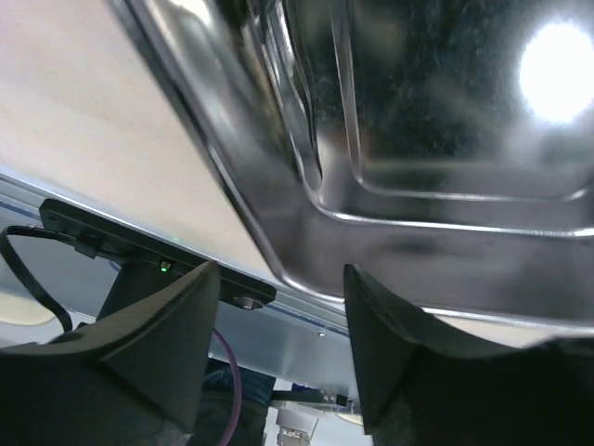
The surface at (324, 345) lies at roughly 463 mm from the camera.
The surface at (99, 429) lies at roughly 64 mm from the camera.
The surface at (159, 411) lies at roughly 85 mm from the camera.
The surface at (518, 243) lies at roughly 170 mm from the camera.
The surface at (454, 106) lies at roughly 119 mm from the camera.
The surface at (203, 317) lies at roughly 124 mm from the camera.
